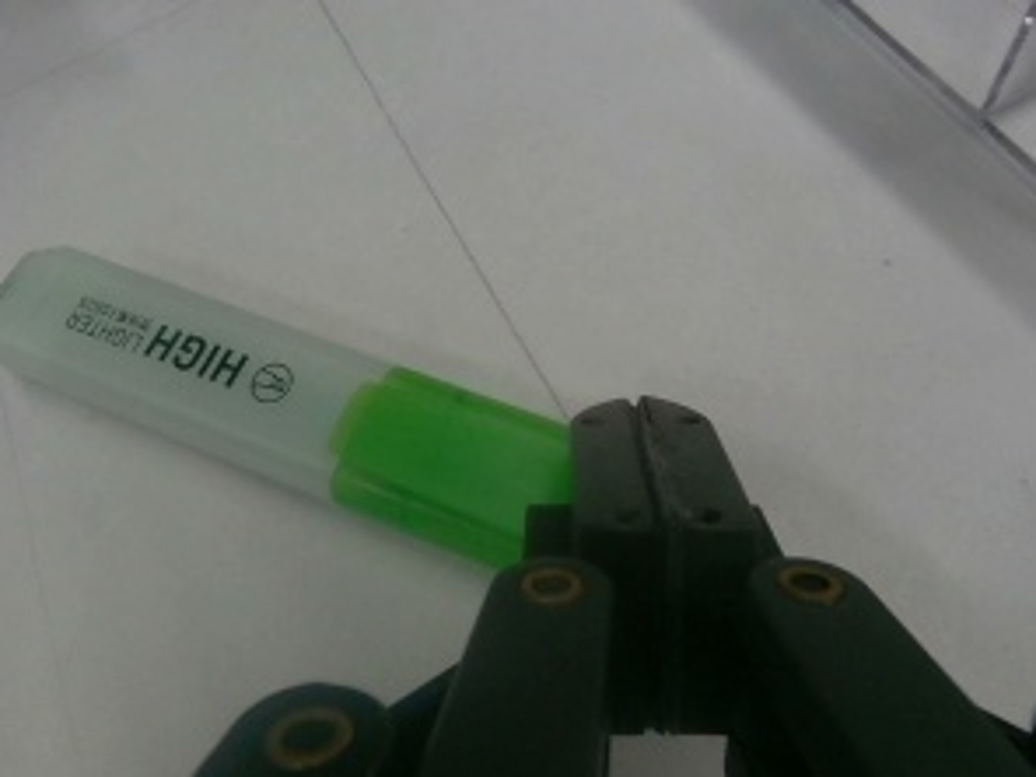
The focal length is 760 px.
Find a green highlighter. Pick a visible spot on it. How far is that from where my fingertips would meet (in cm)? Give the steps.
Where the fingertips would meet: pixel (626, 463), depth ≈ 11.2 cm
Green highlighter: pixel (362, 432), depth ≈ 11.5 cm
Ahead = object depth - fingertip depth = 11.5 - 11.2 = 0.3 cm
Right of the fingertips ≈ -3.9 cm
Down from the fingertips ≈ -0.5 cm
Total distance = √(ahead² + right² + down²) = √(0.3² + (-3.9)² + (-0.5)²) = 3.9 cm
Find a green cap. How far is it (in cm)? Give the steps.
Position in the image: (456, 460)
Edges: (423, 538), (477, 398)
Size in pixels = √((477 - 423)² + (538 - 398)²) = 150 px
Actual size ≈ 2.2 cm
Distance = focal length · actual size / size in pixels = 760 · 2.2 / 150 = 11.1 cm
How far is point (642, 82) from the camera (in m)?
0.152
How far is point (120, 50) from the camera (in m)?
0.181
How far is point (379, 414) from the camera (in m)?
0.115
